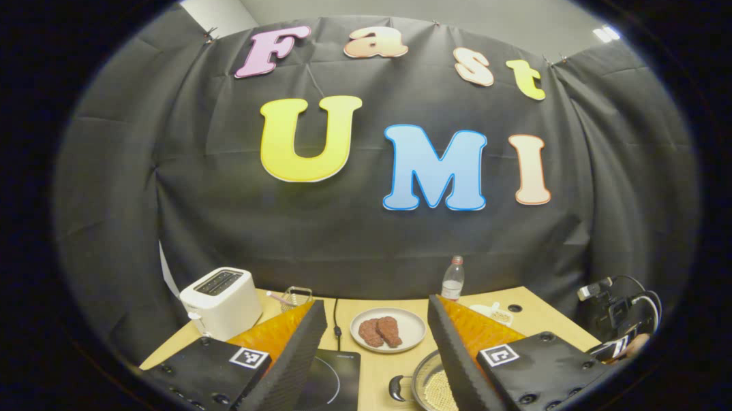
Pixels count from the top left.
I want the one farther from the camera, the spot at pixel column 224, row 266 or the white toaster seen at column 219, row 301. Answer in a sentence. Of the spot at pixel column 224, row 266 and the white toaster seen at column 219, row 301, the more distant from the viewpoint is the spot at pixel column 224, row 266.
I want the one farther from the camera, the spot at pixel column 394, row 334 or the spot at pixel column 337, row 182. Answer in a sentence. Of the spot at pixel column 394, row 334 and the spot at pixel column 337, row 182, the more distant from the viewpoint is the spot at pixel column 337, row 182.
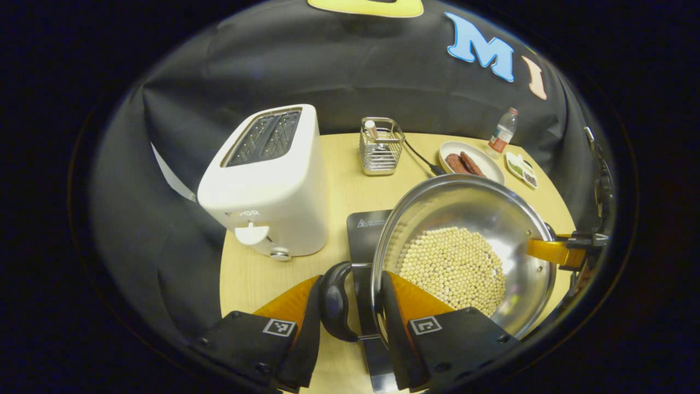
I want the one farther from the camera, the spot at pixel column 278, row 261 or the spot at pixel column 263, row 139. Answer in a sentence. Of the spot at pixel column 278, row 261 and the spot at pixel column 263, row 139, the more distant from the viewpoint is the spot at pixel column 278, row 261.
I want the one farther from the camera, the spot at pixel column 426, row 135 or the cooktop seen at column 366, row 230. Answer in a sentence. Of the spot at pixel column 426, row 135 and the cooktop seen at column 366, row 230, the more distant from the viewpoint is the spot at pixel column 426, row 135.
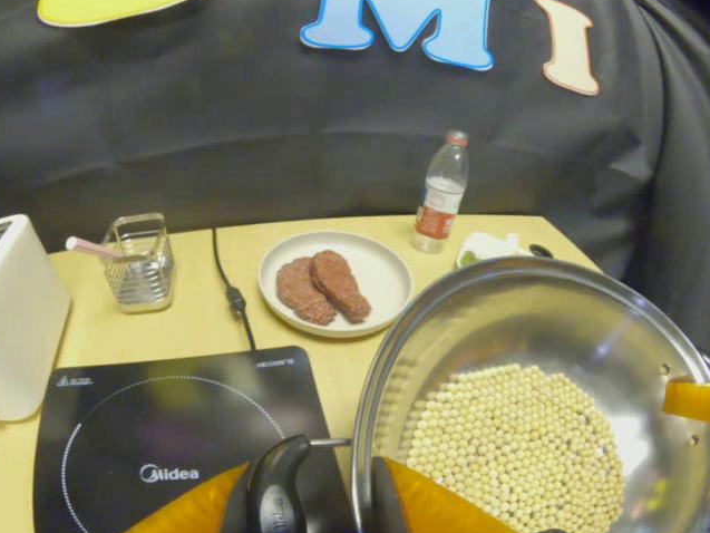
I want the one farther from the camera, the spot at pixel column 419, row 84 or the black induction cooktop seen at column 153, row 427. Answer in a sentence. Of the spot at pixel column 419, row 84 and the black induction cooktop seen at column 153, row 427, the more distant from the viewpoint is the spot at pixel column 419, row 84.
I want the one farther from the camera, the spot at pixel column 139, row 120 or the spot at pixel column 41, row 401. Answer in a sentence. Of the spot at pixel column 139, row 120 and the spot at pixel column 41, row 401, the more distant from the viewpoint is the spot at pixel column 139, row 120.
